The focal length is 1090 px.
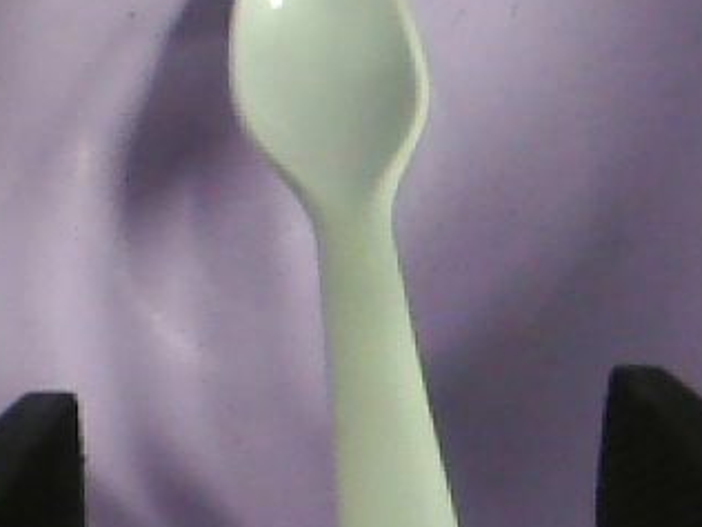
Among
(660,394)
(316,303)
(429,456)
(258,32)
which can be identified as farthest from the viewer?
(316,303)

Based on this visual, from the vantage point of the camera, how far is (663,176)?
186 mm

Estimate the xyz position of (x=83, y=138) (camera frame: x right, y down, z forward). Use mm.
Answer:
(-45, -21, 184)

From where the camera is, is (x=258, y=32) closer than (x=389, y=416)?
No

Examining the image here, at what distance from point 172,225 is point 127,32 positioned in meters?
0.035

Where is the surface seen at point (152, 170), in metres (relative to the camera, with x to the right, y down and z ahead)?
(-0.035, -0.016, 0.193)

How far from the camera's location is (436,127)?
7.99 inches

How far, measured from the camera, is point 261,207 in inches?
7.85

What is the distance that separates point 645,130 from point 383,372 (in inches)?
2.52

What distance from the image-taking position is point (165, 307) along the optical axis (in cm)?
19.8

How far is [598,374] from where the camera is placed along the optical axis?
7.37 inches

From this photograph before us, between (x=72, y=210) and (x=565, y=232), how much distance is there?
0.087m

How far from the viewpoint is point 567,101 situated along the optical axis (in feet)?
0.641

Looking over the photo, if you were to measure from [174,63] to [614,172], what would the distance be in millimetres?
79

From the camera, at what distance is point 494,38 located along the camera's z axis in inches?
7.74

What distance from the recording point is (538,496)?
17.8cm

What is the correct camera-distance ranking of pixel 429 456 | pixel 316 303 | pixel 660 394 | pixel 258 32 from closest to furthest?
pixel 660 394
pixel 429 456
pixel 258 32
pixel 316 303

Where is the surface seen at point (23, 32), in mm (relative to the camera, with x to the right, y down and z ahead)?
(-49, -34, 162)

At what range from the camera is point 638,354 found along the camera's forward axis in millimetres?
183

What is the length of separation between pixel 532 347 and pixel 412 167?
0.039 m

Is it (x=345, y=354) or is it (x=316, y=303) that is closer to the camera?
(x=345, y=354)

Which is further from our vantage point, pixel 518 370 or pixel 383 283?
pixel 518 370
